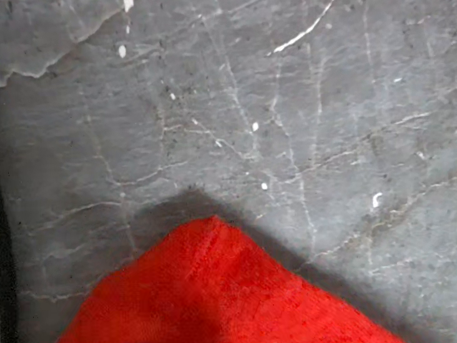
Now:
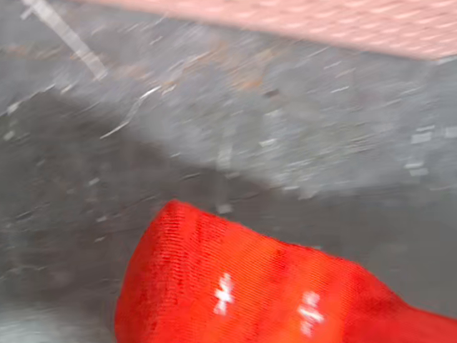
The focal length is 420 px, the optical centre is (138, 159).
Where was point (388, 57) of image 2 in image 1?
out of view
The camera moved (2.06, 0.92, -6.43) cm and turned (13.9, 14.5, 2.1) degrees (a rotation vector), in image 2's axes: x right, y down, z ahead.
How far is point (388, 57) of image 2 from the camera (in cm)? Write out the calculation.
In image 1: out of view, so can't triangulate
Estimated depth ≈ 25.4 cm
